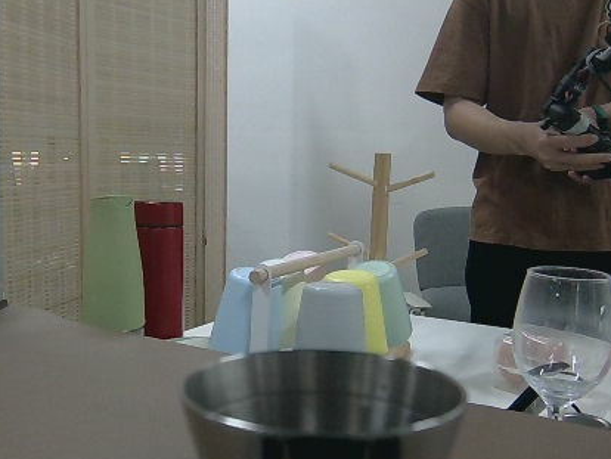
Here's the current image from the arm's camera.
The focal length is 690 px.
<question>which is nearer, pixel (350,276) or pixel (574,195)</question>
<answer>pixel (350,276)</answer>
<question>which is nearer, pixel (521,74) or pixel (241,365)</question>
<answer>pixel (241,365)</answer>
<question>which is nearer, pixel (142,219) or pixel (443,444)</question>
<answer>pixel (443,444)</answer>
<question>Tell me the distance between the camera and pixel (93,28). Roughly is fine.</question>
<answer>159 centimeters</answer>
<question>Between pixel (93,28) and pixel (241,365), what's the distance? Roughly is fine.</question>
<answer>155 centimeters</answer>
<question>Using depth, how far is pixel (574,195) from pixel (443,444)? Roughly is fine.</question>
<answer>127 centimeters</answer>
